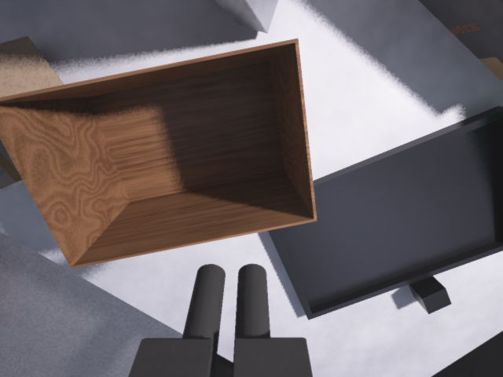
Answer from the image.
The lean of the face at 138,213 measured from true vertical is 0 degrees.
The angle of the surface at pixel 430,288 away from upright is 0 degrees.
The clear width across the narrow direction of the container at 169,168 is 0.091 m.
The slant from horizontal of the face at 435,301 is 0 degrees.
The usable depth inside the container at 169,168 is 0.091 m.
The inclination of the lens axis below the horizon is 68 degrees.
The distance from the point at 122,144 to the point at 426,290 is 0.330 m.
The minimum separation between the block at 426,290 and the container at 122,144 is 0.195 m.
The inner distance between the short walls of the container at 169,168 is 0.142 m.
